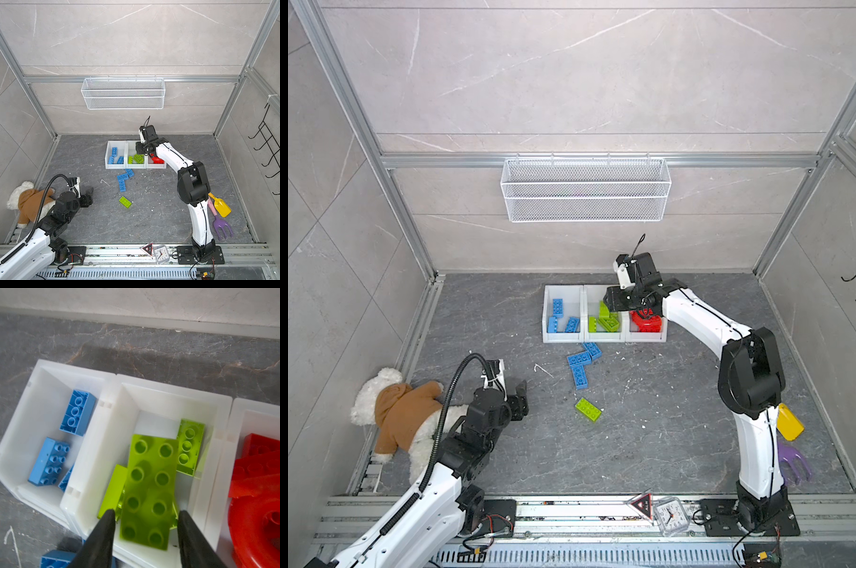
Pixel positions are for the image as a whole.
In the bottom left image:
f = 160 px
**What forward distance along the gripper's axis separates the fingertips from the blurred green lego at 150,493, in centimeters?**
Roughly 0.5 cm

